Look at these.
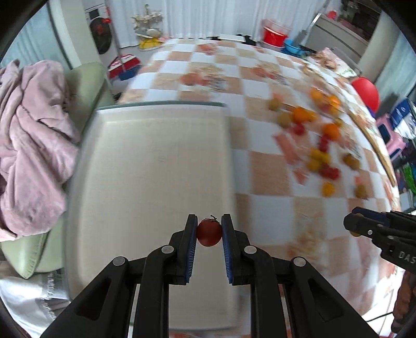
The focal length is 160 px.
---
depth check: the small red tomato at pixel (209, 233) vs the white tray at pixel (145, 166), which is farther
white tray
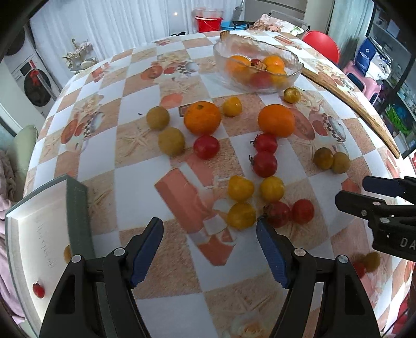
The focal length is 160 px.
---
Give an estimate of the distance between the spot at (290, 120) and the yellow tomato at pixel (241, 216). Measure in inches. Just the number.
4.0
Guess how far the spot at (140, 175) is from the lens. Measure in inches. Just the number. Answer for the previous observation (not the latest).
7.8
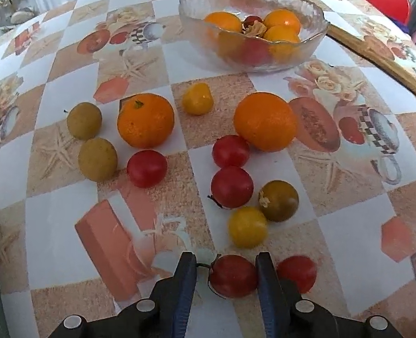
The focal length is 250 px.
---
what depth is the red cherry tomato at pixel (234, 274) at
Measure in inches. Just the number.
4.1
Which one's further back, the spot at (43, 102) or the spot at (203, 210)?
spot at (43, 102)
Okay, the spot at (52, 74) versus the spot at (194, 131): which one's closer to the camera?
spot at (194, 131)
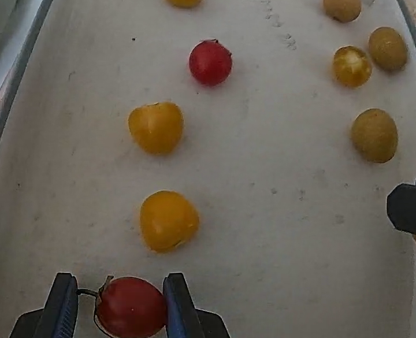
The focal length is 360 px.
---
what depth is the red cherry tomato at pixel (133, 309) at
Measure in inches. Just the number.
4.1
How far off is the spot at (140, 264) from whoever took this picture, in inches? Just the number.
5.2
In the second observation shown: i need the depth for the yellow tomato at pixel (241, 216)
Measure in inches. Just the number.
4.5
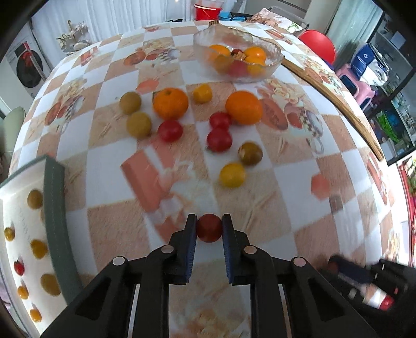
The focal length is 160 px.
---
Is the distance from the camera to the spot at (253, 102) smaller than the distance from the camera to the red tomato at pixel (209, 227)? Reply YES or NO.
NO
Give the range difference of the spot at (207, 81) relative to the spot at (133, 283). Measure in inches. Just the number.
4.8
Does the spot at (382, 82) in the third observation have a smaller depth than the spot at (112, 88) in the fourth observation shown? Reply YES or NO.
NO
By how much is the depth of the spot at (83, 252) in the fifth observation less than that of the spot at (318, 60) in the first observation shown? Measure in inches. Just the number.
26.3
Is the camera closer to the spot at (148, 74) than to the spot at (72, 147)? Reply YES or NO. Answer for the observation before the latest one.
NO
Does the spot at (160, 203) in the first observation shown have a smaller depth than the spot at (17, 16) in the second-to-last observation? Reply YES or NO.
YES
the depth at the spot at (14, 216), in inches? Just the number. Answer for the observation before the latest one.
4.8
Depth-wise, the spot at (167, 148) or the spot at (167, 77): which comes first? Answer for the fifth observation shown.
spot at (167, 148)
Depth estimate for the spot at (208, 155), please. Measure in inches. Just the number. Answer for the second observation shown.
5.6
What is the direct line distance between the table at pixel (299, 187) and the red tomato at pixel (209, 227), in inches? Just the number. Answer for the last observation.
4.0
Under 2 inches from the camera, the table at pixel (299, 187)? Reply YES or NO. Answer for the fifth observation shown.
NO
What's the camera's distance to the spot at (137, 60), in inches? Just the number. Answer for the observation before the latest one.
6.4
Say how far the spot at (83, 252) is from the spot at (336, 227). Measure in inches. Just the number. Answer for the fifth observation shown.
10.6
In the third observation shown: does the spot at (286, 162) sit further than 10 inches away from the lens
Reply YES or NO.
NO
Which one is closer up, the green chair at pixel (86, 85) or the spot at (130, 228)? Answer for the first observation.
spot at (130, 228)
